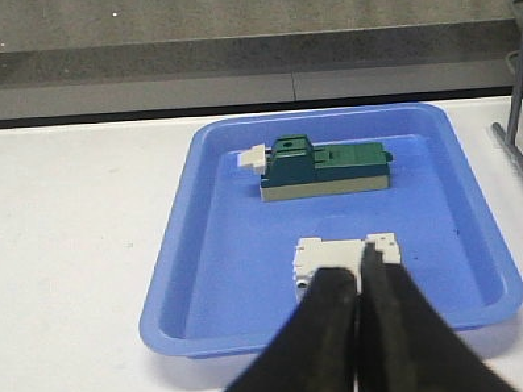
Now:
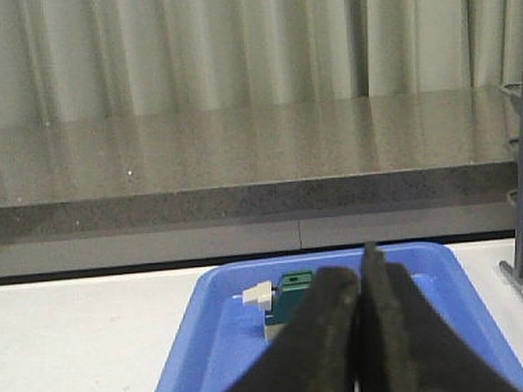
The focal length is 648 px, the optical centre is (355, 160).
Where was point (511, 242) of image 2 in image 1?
[506, 102]
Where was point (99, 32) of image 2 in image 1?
out of view
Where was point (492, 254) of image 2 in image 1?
[485, 114]
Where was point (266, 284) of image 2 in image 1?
[261, 148]
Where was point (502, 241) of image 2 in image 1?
[496, 98]
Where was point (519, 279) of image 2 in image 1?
[510, 146]
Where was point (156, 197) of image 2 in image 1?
[144, 47]
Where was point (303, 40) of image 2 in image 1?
out of view
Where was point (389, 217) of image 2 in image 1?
[384, 73]
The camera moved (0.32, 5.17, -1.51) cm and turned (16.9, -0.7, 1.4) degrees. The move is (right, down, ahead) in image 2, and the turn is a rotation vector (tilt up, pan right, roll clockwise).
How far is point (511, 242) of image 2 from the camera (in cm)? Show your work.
Match in image 1: (506, 102)
Lens distortion: small
With the camera's turn undone = (506, 102) rotated by (-16.9, 0.7, -1.4) degrees = (518, 291)
Disparity in y = 291 − 242 = 49 px
Pixels from centre = 291 − 160 = 131 px
Depth = (focal length × move down − pixels from centre × move ahead) / disparity = (648 × 5.17 − 131 × (-1.51)) / 49 = (3350.16 − (-197.81)) / 49 = 3547.97 / 49 = 72.4 cm
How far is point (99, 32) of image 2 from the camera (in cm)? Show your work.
Match in image 1: out of view, so can't triangulate
Estimated depth ≈ 117.5 cm
